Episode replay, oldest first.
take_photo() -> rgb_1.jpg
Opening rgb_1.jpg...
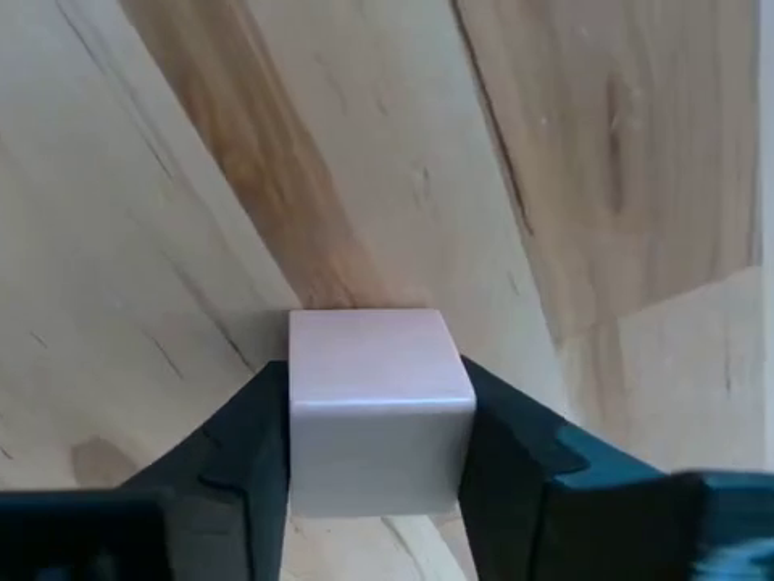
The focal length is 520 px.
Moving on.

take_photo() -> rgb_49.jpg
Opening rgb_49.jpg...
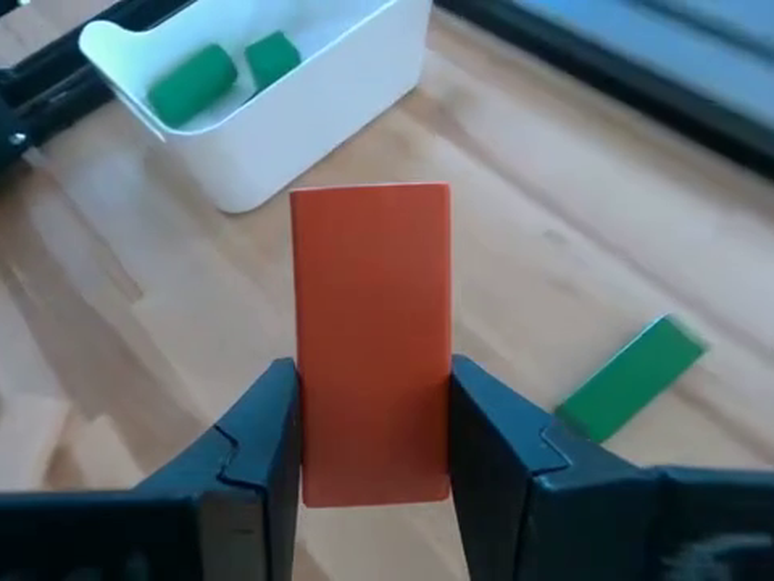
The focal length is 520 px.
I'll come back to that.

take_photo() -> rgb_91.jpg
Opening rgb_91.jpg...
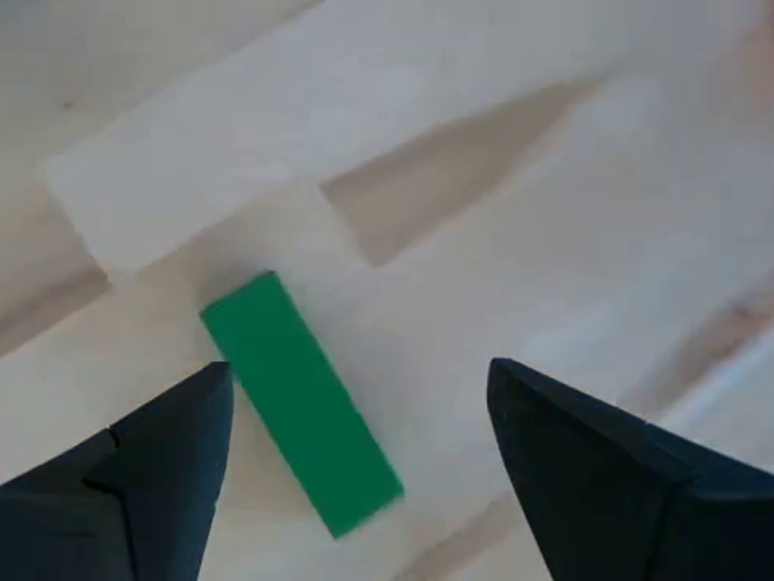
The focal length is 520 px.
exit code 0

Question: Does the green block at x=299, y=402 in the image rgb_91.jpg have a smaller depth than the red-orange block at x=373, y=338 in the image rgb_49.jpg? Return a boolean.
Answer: false

